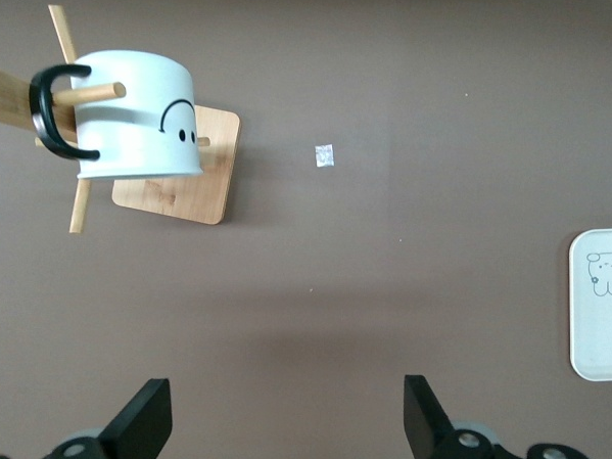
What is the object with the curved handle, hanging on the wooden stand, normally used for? Holding drinks
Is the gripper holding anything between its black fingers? No, it's empty.
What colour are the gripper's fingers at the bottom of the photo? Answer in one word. Black
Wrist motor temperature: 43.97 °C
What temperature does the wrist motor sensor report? 43.97 °C
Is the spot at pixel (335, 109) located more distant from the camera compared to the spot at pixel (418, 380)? Yes.
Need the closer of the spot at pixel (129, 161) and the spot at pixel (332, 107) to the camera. The spot at pixel (129, 161).
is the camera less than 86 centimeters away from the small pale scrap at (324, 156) Yes.
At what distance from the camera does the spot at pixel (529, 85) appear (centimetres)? 54.5 centimeters.
